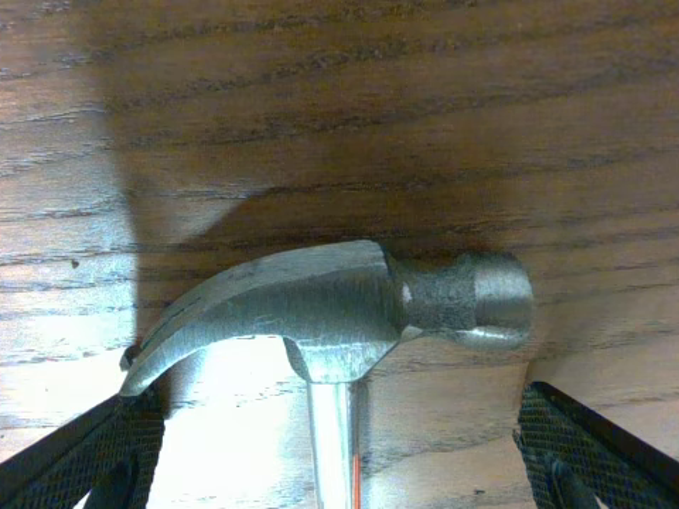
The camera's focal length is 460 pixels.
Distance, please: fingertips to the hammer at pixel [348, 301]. 3.8 cm
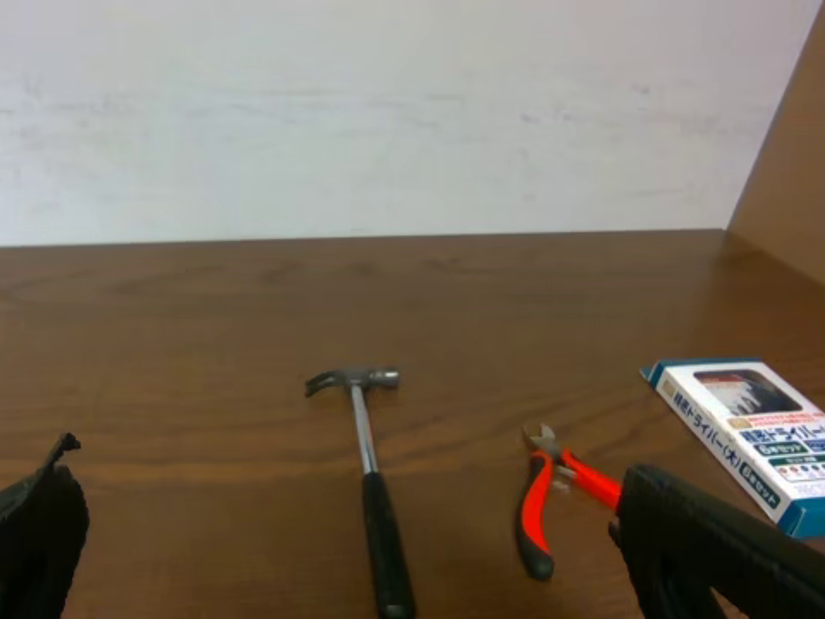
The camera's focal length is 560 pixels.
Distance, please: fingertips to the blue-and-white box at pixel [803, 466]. 33.7 cm
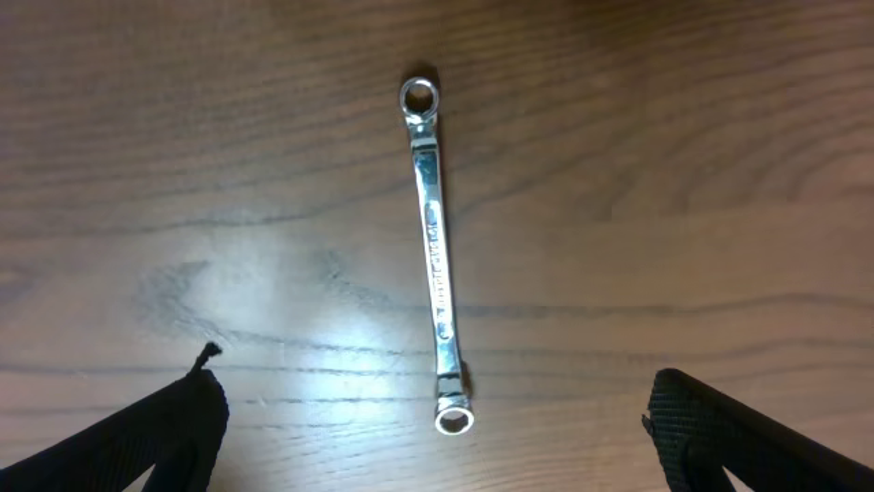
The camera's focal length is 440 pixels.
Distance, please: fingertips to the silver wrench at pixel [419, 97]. 12.4 cm
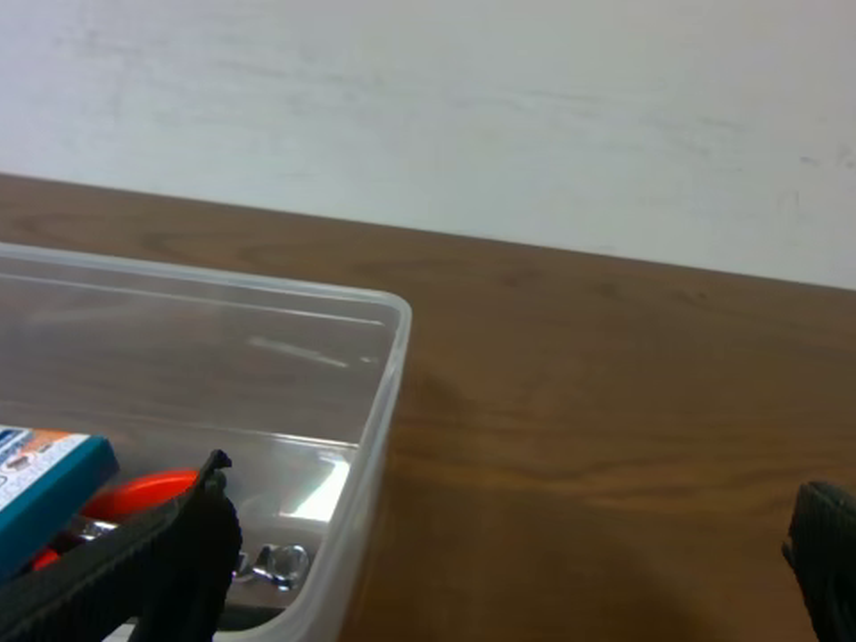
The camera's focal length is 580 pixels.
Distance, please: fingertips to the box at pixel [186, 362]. 27.9 cm
